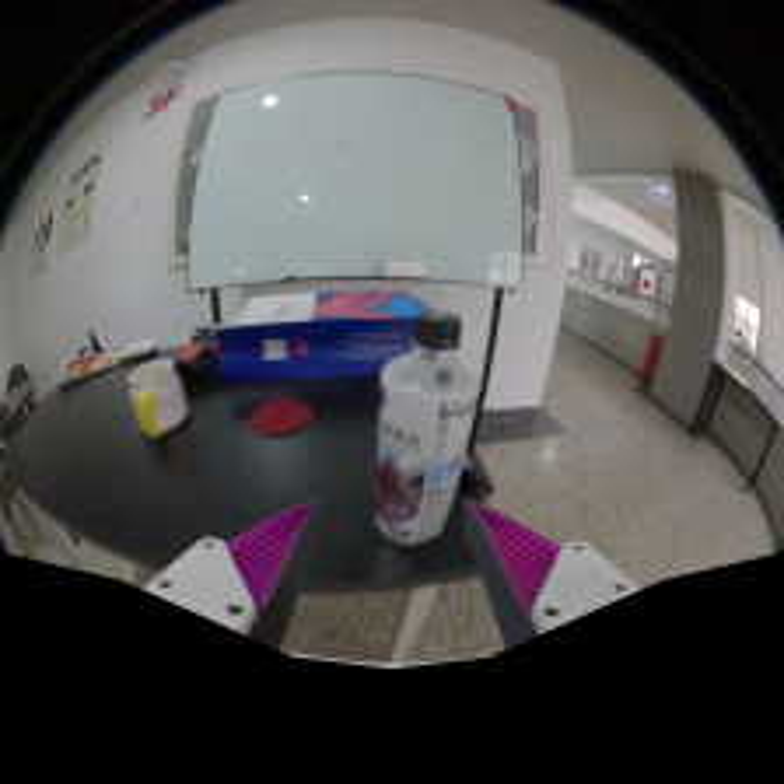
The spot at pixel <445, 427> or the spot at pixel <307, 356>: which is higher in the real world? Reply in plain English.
The one that's higher is the spot at pixel <445, 427>.

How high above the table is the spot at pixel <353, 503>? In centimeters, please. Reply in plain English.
Relative to the table, the height of the spot at pixel <353, 503> is 0.0 cm.

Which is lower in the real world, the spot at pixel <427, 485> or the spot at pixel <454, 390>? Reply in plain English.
Of the spot at pixel <427, 485> and the spot at pixel <454, 390>, the spot at pixel <427, 485> is lower.

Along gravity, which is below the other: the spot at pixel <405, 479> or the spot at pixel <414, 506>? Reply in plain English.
Of the spot at pixel <405, 479> and the spot at pixel <414, 506>, the spot at pixel <414, 506> is lower.

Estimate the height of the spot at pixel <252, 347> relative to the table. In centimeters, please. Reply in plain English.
Measured up from the table, the spot at pixel <252, 347> is at 6.1 cm.

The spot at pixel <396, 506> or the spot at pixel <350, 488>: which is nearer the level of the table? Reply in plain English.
The one that's lower is the spot at pixel <350, 488>.

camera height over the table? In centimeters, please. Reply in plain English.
The camera is 23.1 cm above the table.

